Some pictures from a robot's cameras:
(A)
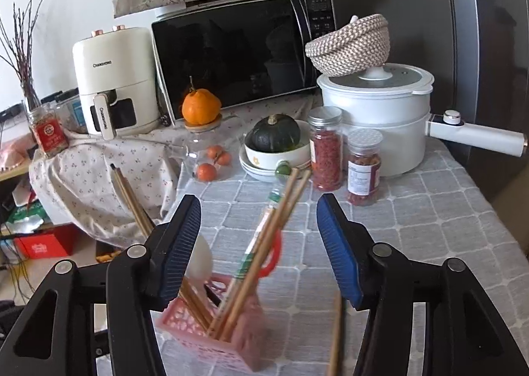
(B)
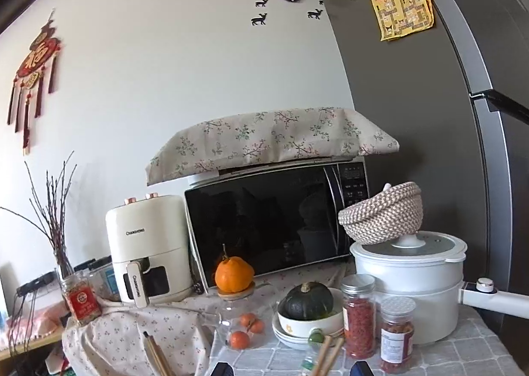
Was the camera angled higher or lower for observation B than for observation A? higher
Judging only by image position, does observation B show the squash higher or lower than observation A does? lower
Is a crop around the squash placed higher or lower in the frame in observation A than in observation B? higher
